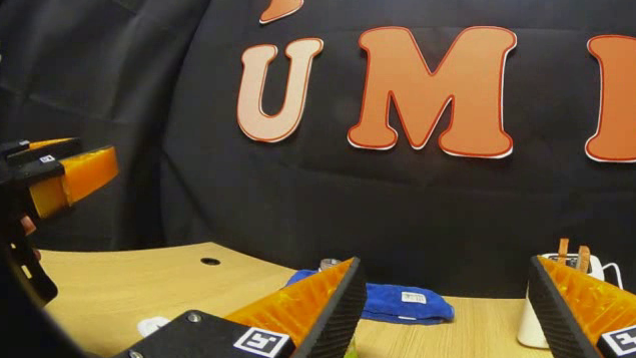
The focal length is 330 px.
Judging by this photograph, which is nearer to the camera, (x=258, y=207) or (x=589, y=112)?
(x=589, y=112)

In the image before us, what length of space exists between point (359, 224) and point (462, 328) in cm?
32.0

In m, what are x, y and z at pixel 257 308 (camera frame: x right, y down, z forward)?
(-0.026, 0.053, 0.110)

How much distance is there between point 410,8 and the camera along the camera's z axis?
0.626 metres

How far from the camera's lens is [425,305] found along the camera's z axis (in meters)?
0.552

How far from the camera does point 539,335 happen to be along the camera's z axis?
1.124 ft

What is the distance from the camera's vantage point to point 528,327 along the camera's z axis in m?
0.362

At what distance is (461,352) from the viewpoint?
1.319 ft

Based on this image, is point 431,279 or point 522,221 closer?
point 522,221

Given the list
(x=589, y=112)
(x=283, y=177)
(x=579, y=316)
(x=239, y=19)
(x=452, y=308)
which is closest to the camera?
(x=579, y=316)

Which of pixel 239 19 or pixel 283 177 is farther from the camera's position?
pixel 239 19

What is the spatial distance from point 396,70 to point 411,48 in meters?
0.065

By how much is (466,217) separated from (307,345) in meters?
0.549

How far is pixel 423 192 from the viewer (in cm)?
59.8

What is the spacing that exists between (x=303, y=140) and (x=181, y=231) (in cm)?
61.1

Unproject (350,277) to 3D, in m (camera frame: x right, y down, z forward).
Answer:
(0.011, 0.048, 0.135)

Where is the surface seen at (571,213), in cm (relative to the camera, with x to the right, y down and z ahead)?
(43.3, 9.1, 44.0)

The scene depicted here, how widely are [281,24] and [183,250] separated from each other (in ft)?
2.565

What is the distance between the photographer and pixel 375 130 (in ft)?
2.118

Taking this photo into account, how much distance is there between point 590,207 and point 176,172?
1159mm

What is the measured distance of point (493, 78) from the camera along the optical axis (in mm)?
510

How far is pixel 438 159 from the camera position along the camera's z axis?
0.576 metres

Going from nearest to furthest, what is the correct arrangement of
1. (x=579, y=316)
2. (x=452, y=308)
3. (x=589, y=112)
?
(x=579, y=316)
(x=589, y=112)
(x=452, y=308)
